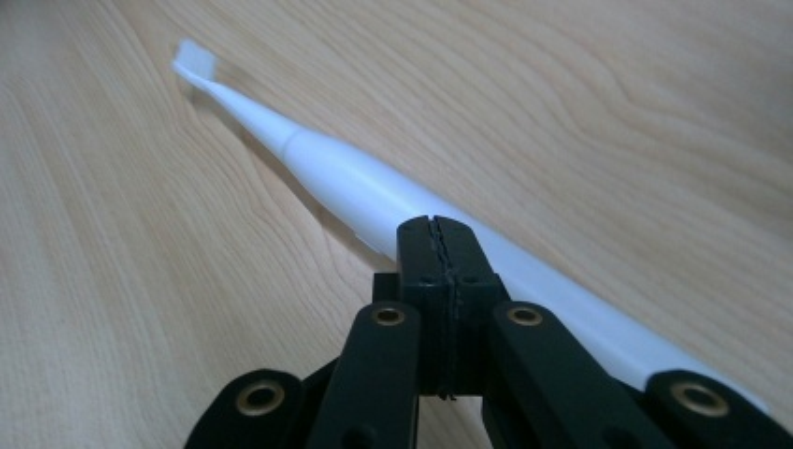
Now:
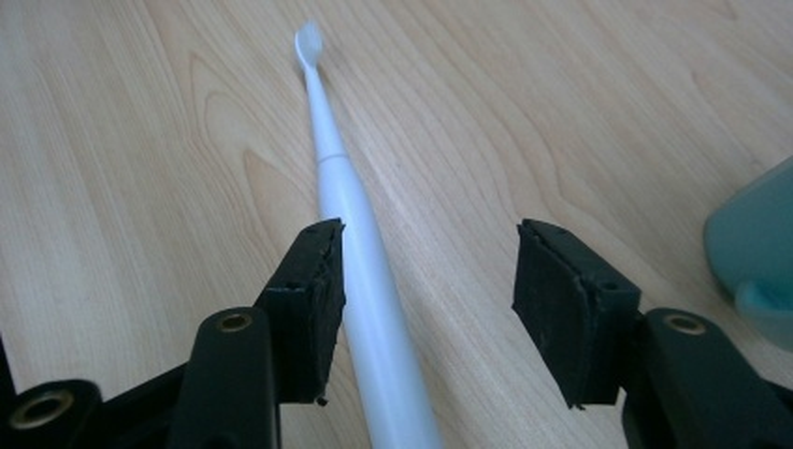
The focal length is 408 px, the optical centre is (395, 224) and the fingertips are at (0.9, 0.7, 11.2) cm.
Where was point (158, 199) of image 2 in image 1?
[144, 193]
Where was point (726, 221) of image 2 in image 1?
out of view
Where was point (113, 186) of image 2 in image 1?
[91, 189]
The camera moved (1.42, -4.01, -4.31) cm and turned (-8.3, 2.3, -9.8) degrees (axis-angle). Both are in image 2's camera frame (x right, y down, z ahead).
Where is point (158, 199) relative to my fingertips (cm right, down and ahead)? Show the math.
Match in image 1: (144, 193)
Lens distortion: small
Corrected for the turn = (144, 193) rotated by (8.3, -2.3, 9.8) degrees = (128, 84)
Disparity in y = 84 - 199 = -115 px
Pixels from centre = 84 - 224 = -140 px
Depth = (focal length * move down - pixels from centre * move ahead) / disparity = (408 * (-4.01) - (-140) * (-4.31)) / (-115) = (-1636.08 - 603.4) / (-115) = -2239.48 / (-115) = 19.5 cm
Right of the camera: about -11.5 cm
Down from the camera: about -1.2 cm
From the fingertips = (right, down, depth) - fingertips = (-11.5, -1.2, 19.5) - (0.9, 0.7, 11.2) = (-12.4, -1.9, 8.3) cm
Would the fingertips close on that exact spot? no
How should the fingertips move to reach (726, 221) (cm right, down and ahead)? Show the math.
Match in image 1: out of view, so can't triangulate
Depth by eye: about 17.7 cm
Right of the camera = (x - centre x) * depth / focal length = (726 - 395) * 17.7 / 408 = 14.4 cm
Down from the camera = (y - centre y) * depth / focal length = (221 - 224) * 17.7 / 408 = -0.1 cm
From the fingertips = (right, down, depth) - fingertips = (14.4, -0.1, 17.7) - (0.9, 0.7, 11.2) = (13.5, -0.8, 6.5) cm
Would the fingertips close on that exact spot? no
